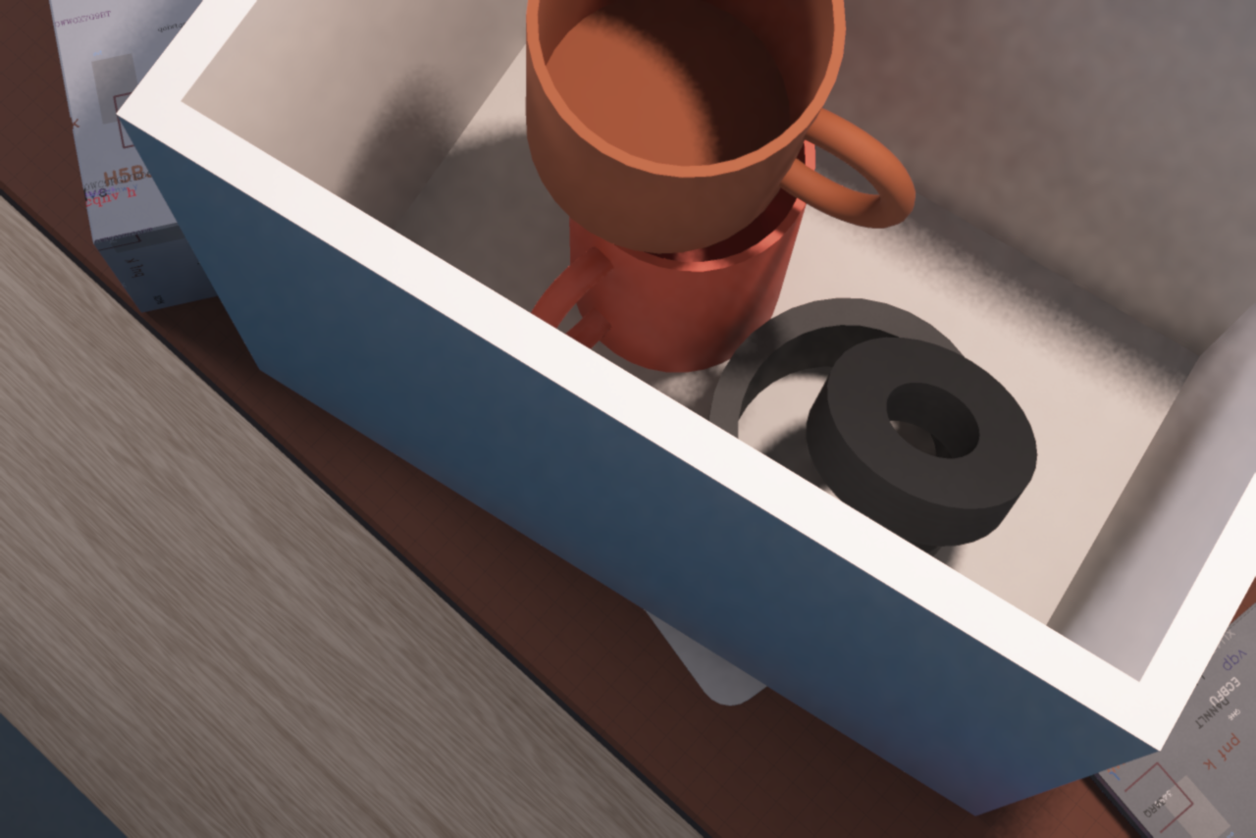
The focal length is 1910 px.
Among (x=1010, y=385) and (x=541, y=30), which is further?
(x=1010, y=385)

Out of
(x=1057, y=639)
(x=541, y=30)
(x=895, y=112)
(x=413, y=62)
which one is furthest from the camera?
(x=895, y=112)

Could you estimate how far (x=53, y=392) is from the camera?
1.54 m

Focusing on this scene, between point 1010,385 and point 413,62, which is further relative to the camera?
point 1010,385

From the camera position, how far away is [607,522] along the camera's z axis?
1.898 ft

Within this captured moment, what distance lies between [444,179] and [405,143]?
0.162ft

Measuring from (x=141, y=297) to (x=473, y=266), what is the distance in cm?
12.0

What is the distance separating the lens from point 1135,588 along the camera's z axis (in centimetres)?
53.4

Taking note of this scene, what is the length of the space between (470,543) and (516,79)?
0.589ft

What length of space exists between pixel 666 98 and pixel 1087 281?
194mm

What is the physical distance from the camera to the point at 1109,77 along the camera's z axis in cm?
57.4

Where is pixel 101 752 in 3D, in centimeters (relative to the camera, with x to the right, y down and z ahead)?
(-40.4, 25.6, 146.4)

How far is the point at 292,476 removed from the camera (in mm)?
1526

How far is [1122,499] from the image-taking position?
2.210 feet

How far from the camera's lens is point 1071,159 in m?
0.63

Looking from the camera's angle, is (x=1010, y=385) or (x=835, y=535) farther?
(x=1010, y=385)

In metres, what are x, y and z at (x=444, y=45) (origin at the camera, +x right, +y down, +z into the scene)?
(-0.062, -0.126, 0.646)

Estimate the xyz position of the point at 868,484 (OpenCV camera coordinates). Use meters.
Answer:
(0.074, 0.020, 0.586)

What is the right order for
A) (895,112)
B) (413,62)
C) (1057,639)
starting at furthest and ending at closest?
(895,112), (413,62), (1057,639)

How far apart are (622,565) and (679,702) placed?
0.222 feet

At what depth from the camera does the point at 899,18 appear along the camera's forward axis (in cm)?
61.4

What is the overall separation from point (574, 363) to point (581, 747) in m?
1.04

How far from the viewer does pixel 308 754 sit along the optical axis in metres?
1.47
